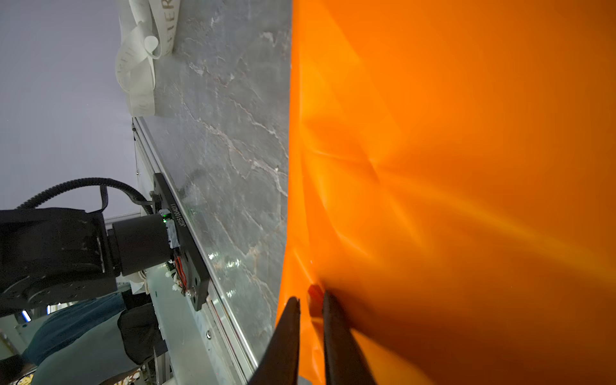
The camera sees point (266, 352) at a depth of 2.5 in.
Measured from the camera, point (170, 134) is 10.6 in away.
Between point (65, 30) and point (171, 20), the lens is nearest to point (171, 20).
Between point (171, 303) and point (204, 15), the one closer to the camera is point (204, 15).
The vector from point (272, 238) to point (171, 303) has a length of 16.8 in.
The vector from point (170, 134) to point (204, 15) has a length of 6.3 in.
Point (272, 238) has a depth from the camera of 5.2 in.
